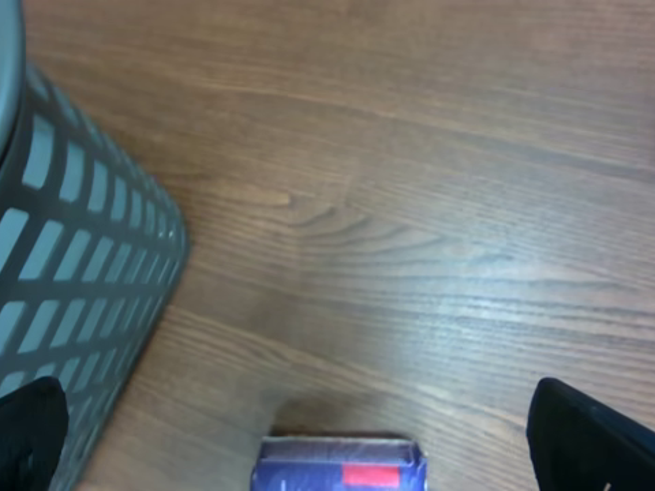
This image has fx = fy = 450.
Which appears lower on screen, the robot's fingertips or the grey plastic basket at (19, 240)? The robot's fingertips.
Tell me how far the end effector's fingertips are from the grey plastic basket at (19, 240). About 12.9 centimeters.
